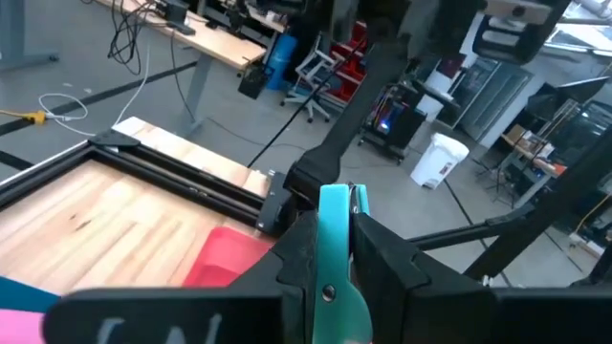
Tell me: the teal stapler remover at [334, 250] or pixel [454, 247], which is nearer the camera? teal stapler remover at [334, 250]
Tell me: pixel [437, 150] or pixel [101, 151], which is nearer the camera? pixel [101, 151]
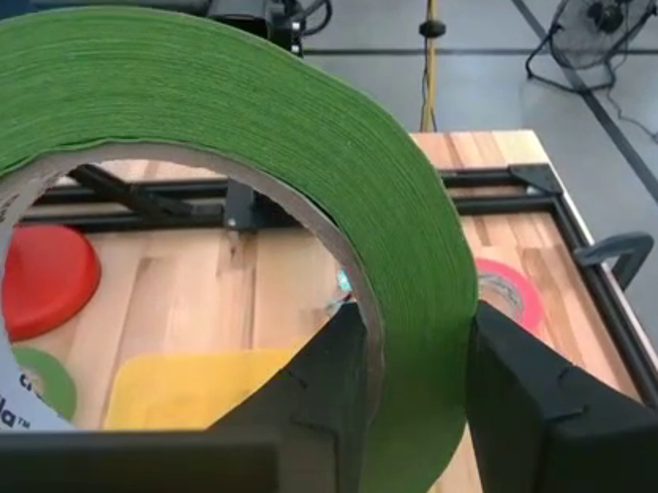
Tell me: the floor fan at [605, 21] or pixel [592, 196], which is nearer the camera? pixel [592, 196]
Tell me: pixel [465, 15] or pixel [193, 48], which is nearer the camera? pixel [193, 48]
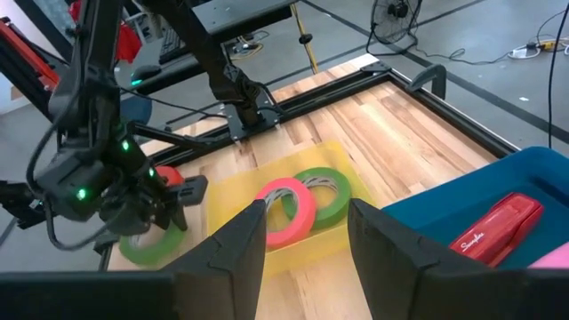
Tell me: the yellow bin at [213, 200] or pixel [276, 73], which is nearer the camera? yellow bin at [213, 200]
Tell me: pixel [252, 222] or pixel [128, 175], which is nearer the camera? pixel [252, 222]
